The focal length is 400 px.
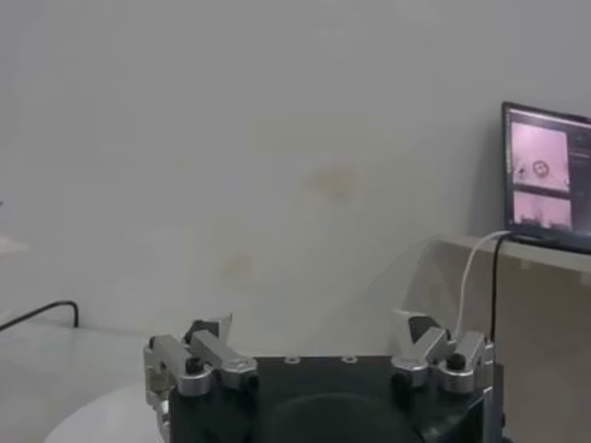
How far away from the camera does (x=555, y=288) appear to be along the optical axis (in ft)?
1.542

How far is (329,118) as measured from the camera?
0.709 meters

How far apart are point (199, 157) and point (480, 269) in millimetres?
490

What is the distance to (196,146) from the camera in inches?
27.17

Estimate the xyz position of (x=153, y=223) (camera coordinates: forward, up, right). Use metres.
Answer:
(0.686, -0.003, -0.247)

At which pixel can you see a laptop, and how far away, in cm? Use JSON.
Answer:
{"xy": [585, 181], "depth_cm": 71.1}

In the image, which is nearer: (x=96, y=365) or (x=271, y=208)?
(x=96, y=365)

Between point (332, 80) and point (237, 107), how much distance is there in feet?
0.576

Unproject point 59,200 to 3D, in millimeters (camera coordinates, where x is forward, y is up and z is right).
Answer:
(692, 37, -416)

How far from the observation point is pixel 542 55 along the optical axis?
75.5 centimetres

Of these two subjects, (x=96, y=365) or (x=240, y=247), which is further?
(x=240, y=247)

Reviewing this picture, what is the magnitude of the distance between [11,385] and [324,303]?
0.469 m

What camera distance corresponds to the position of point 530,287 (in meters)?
0.487

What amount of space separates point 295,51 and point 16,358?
638 millimetres

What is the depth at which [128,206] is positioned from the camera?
68.4 cm

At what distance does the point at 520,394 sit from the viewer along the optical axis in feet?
1.672

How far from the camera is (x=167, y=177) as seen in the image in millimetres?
688
